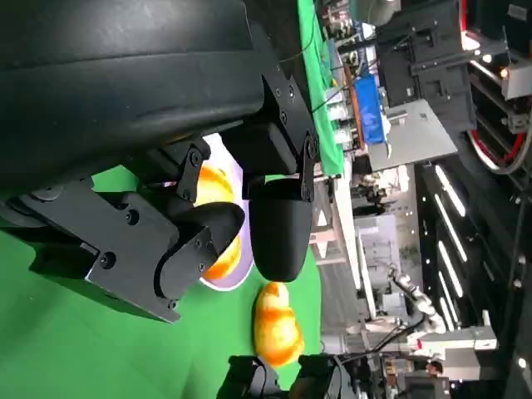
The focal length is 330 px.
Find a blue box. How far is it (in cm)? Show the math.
Pixel: (370, 109)
Edge pixels: (364, 73), (375, 143)
Size in pixels = √((375 - 364)² + (143 - 73)²) = 71 px
True size ≈ 25.8 cm
Distance = focal length · true size / size in pixels = 330 · 25.8 / 71 = 119.9 cm
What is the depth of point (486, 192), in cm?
427.1
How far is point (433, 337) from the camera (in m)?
2.30
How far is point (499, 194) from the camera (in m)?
4.22
